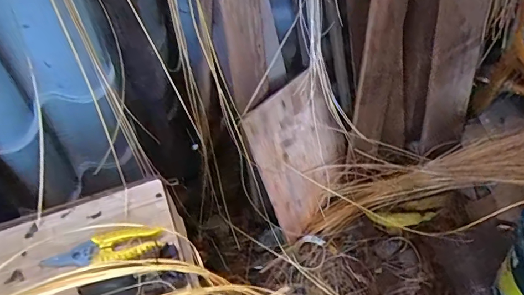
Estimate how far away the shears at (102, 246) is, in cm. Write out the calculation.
Edge pixels: (40, 261), (164, 244)
Real span across the view ≈ 16.8 cm
Apparent span = sqrt((164 - 40)^2 + (261 - 244)^2) = 125 px
Focal length ≈ 430 px
Depth = focal length * real span / apparent span = 430 * 16.8 / 125 = 57.8 cm
